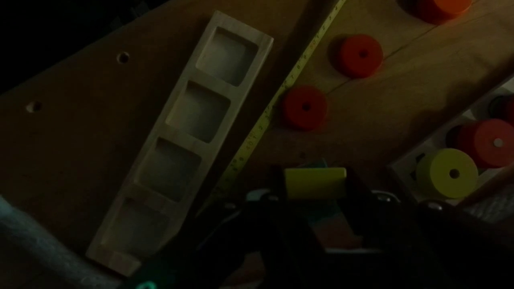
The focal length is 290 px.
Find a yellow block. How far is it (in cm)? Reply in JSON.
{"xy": [316, 183], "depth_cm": 15.1}
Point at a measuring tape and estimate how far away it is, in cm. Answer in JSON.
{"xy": [225, 182], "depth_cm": 23.5}
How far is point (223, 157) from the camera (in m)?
0.241
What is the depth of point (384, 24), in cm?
26.0
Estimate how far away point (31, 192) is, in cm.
23.3
